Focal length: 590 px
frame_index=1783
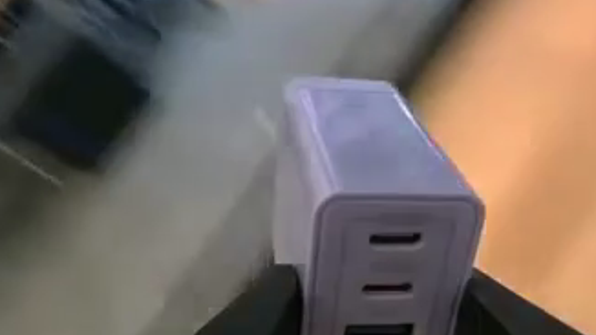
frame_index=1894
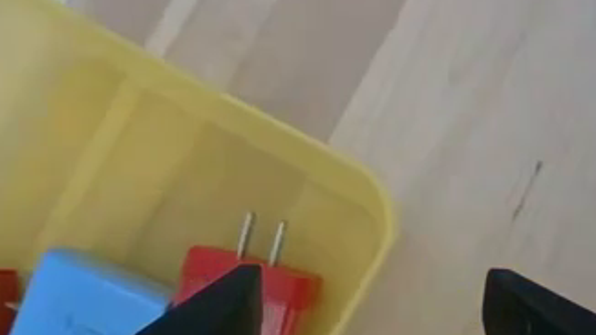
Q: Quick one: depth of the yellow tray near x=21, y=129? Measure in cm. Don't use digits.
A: Twenty-seven centimetres
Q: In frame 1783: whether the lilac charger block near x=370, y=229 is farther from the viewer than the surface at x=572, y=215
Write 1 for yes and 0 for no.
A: 0
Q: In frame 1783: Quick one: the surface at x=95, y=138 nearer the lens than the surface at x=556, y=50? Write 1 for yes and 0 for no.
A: 0
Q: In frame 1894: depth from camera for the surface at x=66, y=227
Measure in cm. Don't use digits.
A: Twenty-five centimetres
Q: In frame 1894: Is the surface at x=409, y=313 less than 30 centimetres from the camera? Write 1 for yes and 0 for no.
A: 1
